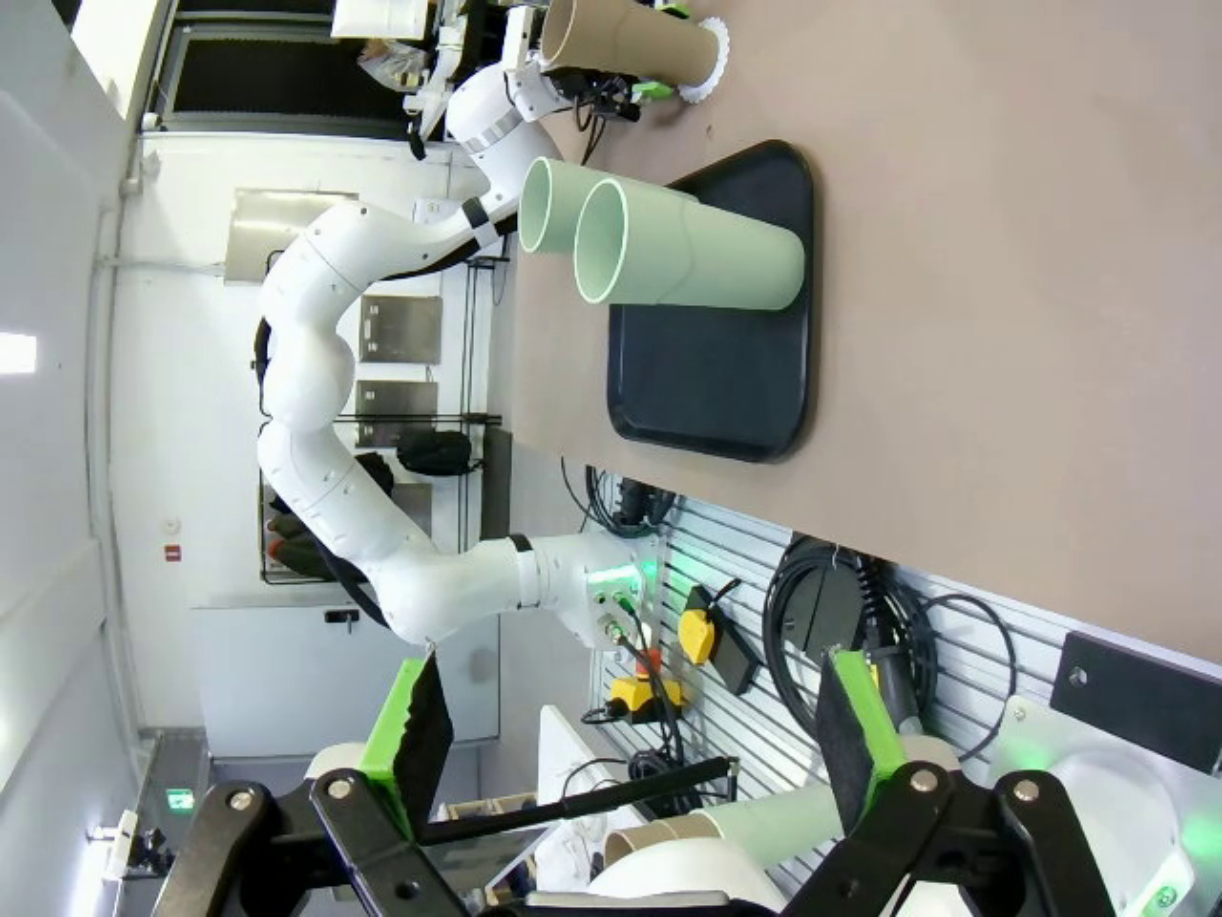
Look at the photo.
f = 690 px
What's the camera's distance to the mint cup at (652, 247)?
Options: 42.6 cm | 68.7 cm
42.6 cm

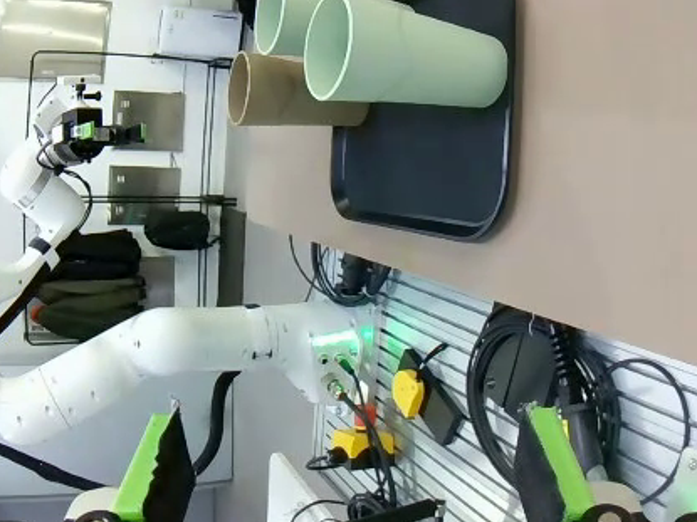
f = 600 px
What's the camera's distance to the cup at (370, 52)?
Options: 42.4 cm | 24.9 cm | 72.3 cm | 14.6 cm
42.4 cm

